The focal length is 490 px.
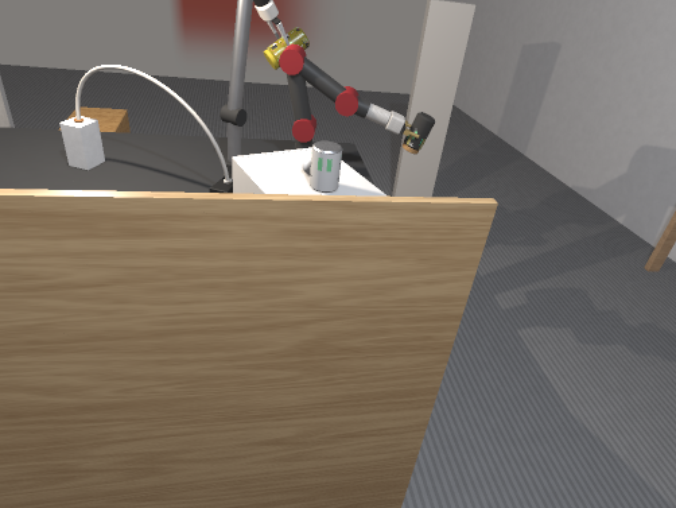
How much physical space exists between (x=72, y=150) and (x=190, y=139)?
424 mm

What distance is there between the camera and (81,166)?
1560 mm

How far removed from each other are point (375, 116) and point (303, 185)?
0.446m

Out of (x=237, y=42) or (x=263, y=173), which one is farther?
(x=237, y=42)

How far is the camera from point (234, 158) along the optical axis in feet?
4.394

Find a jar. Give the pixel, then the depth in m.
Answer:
(280,45), 1.655 m

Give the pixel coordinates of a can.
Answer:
(325,166)

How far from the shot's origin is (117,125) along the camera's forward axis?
7.892 ft

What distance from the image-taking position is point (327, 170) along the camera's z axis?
1.188m

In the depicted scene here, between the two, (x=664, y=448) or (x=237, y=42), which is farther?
(x=664, y=448)

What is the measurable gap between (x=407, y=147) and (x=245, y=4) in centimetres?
64.0

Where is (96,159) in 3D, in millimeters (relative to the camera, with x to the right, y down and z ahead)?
(-764, -299, 1583)

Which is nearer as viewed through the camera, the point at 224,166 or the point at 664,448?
the point at 224,166

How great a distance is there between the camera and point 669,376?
7.466 feet

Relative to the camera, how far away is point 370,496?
4.579ft

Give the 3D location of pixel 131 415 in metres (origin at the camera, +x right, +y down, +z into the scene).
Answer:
(-0.432, 0.337, 1.040)

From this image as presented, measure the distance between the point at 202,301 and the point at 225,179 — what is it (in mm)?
654

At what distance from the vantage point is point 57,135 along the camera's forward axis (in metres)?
1.755

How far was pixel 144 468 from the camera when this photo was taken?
1147 millimetres
